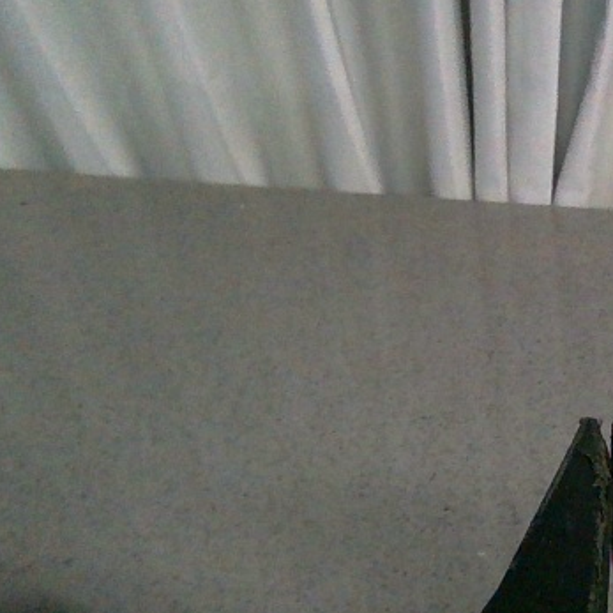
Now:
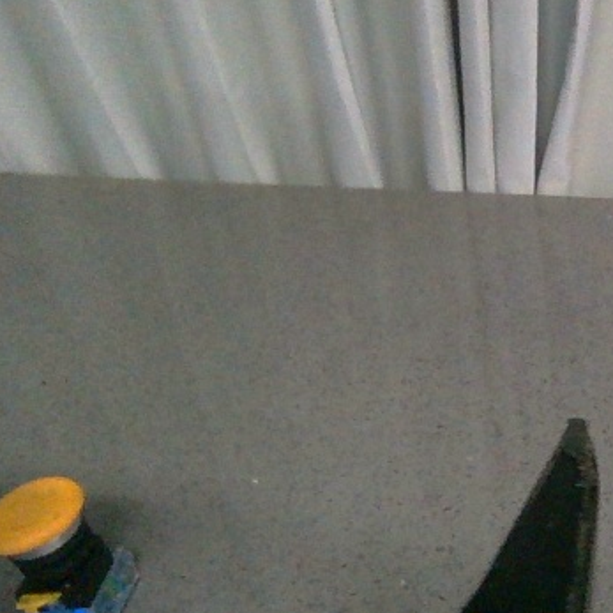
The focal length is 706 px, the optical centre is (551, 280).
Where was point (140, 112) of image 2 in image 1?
[112, 105]
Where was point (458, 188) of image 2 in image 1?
[466, 196]
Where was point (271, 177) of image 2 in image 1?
[257, 179]
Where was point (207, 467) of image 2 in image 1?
[171, 558]
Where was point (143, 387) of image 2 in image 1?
[102, 446]
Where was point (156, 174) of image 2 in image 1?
[130, 172]
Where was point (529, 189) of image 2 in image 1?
[545, 199]
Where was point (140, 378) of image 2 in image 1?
[99, 434]
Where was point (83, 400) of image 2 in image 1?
[31, 462]
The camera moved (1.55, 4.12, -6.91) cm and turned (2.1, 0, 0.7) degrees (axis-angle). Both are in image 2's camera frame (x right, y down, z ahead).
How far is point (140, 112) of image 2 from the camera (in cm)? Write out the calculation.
Same point in image 1: (112, 105)
Lens distortion: small
With the camera's turn undone = (112, 105) rotated by (-2.1, 0, -0.7) degrees = (114, 138)
Disparity in x = 114 - 140 = -26 px
Pixels from centre = 114 - 551 = -437 px
Depth = (focal length * move right - pixels from centre * move ahead) / disparity = (706 * 1.55 - (-437) * (-6.91)) / (-26) = (1094.3 - 3019.67) / (-26) = -1925.37 / (-26) = 74.1 cm
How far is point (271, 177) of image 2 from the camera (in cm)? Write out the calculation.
Same point in image 1: (257, 179)
Lens distortion: small
With the camera's turn undone = (257, 179) rotated by (-2.1, 0, -0.7) degrees = (257, 209)
Disparity in y = 209 - 177 = 32 px
Pixels from centre = 209 - 280 = -71 px
Depth = (focal length * move down - pixels from centre * move ahead) / disparity = (706 * 4.12 - (-71) * (-6.91)) / 32 = (2908.72 - 490.61) / 32 = 2418.11 / 32 = 75.6 cm
